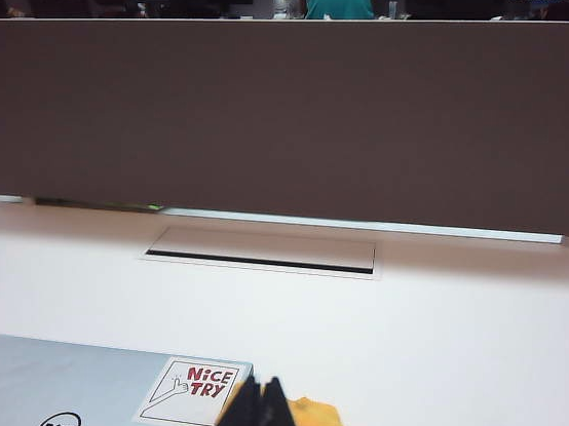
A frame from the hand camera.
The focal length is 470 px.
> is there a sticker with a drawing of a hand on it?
yes, there is
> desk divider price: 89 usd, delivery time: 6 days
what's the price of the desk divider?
89 usd
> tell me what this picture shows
a white desk with a dark divider panel across the back, a grey laptop-like lid with stickers at the lower left, and a black gripper tip in front of something yellow.
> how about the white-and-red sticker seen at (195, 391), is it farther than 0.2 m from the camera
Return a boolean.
True
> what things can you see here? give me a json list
["dark divider panel", "white desk", "cable flap", "laptop lid", "stickers", "yellow object", "black gripper tip"]
